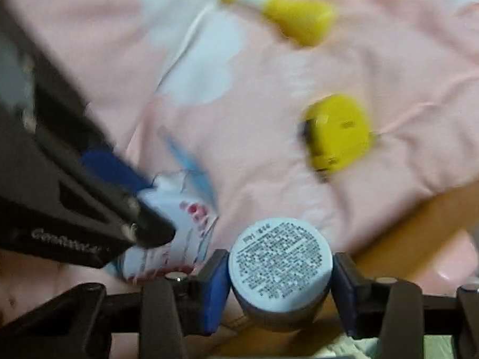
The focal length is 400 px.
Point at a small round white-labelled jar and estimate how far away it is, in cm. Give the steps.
Position in the image: (280, 264)
Edge pixels: (228, 274), (331, 274)
Size in pixels = 331 - 228 = 103 px
Real size: about 3.4 cm
Distance from the camera = focal length * real size / size in pixels = 400 * 3.4 / 103 = 13.2 cm
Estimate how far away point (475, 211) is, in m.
0.190
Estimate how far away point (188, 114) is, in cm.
24.5
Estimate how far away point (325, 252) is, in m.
0.131
